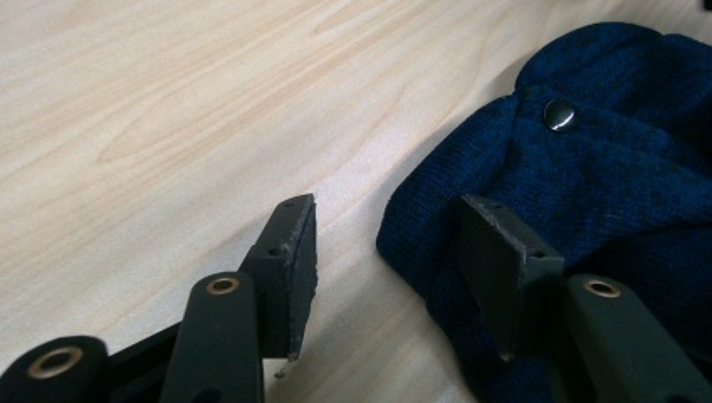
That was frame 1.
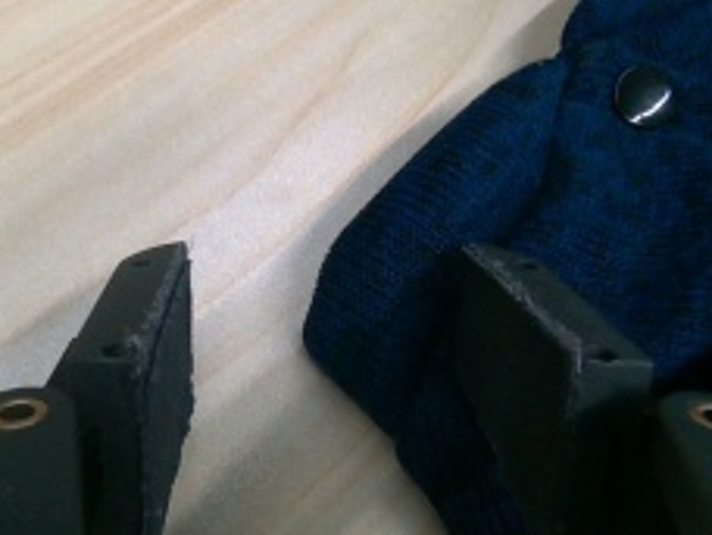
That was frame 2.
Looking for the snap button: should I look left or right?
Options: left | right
right
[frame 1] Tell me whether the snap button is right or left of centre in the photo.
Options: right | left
right
